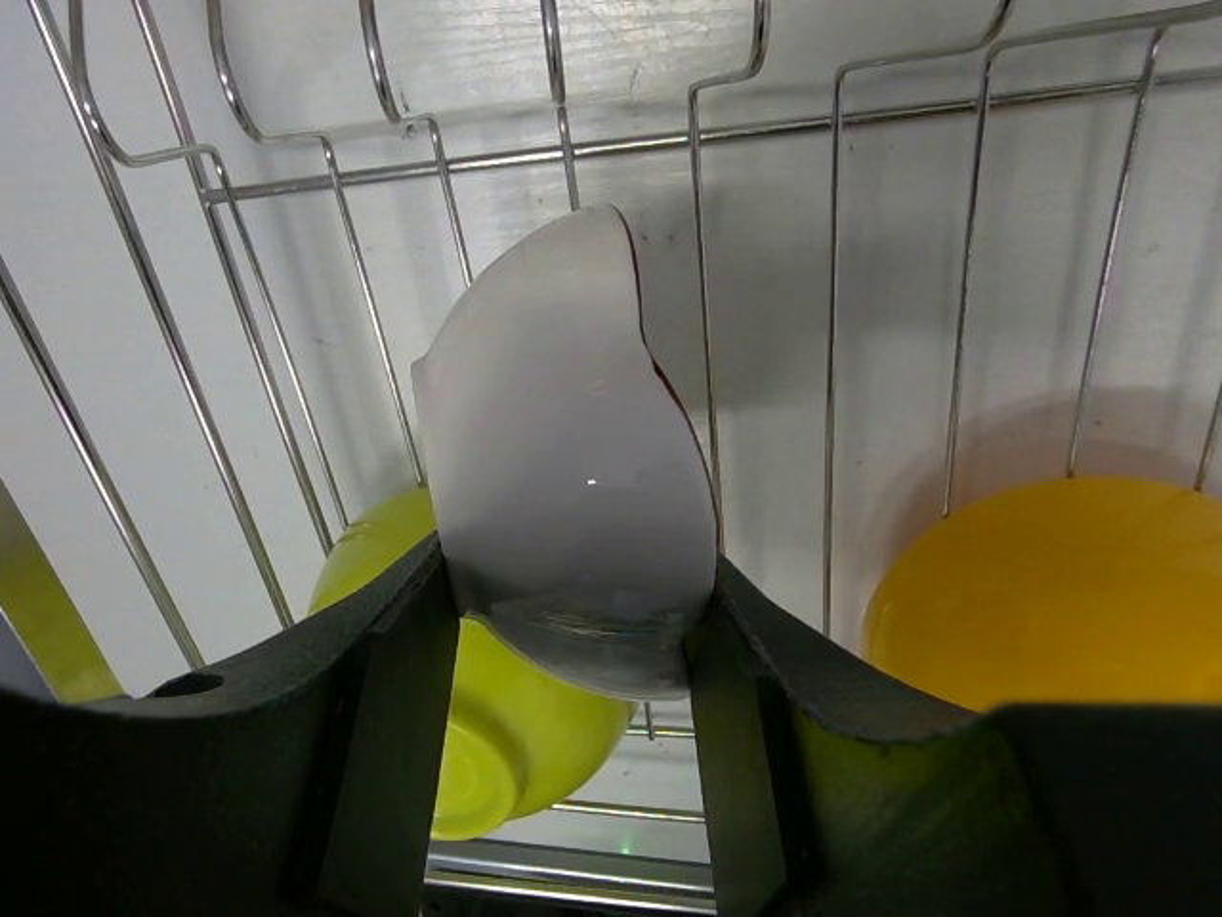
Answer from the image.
Which side should I shove the dish rack @ 948,104 from, right or left, so it slides out of the frame across the closer side edge? Answer: Left
If I flick the dish rack @ 948,104 sideways toward whichever left-or-right border of the image is closest, does it go right or left? Answer: Right
